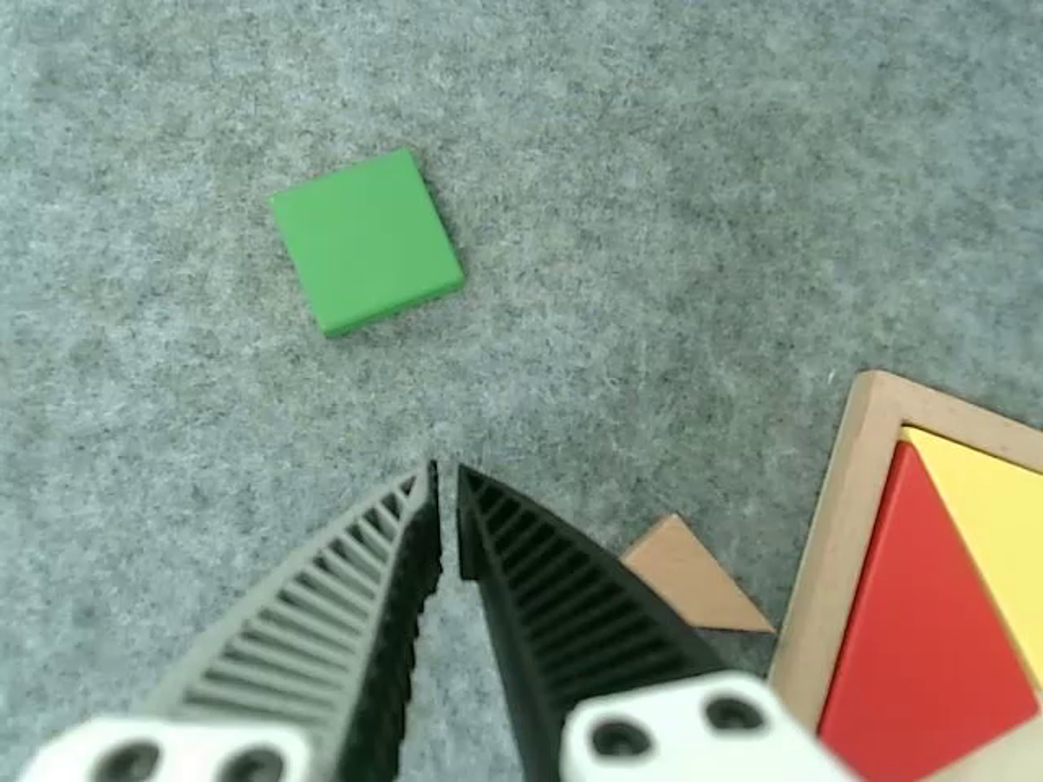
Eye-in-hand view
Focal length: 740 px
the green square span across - 36 mm
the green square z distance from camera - 172 mm
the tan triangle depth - 166 mm
